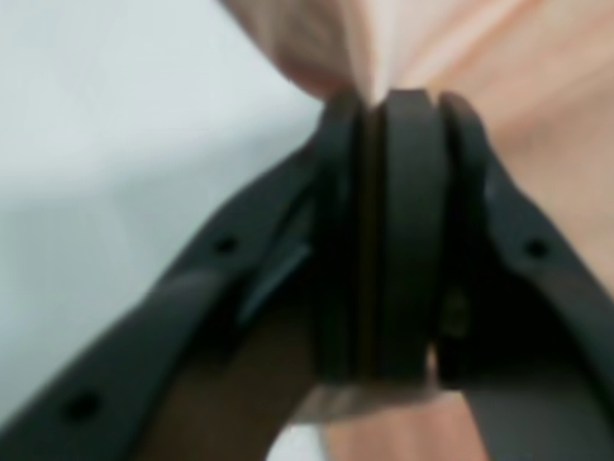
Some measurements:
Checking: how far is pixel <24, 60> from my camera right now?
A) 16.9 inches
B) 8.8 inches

B

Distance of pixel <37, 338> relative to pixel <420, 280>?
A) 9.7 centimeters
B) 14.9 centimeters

B

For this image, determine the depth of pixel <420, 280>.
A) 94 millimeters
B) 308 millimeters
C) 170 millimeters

A

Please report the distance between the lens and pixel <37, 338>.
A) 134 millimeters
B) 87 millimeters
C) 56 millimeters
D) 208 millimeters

D

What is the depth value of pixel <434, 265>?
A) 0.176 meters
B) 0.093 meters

B

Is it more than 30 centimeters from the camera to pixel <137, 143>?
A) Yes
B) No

B

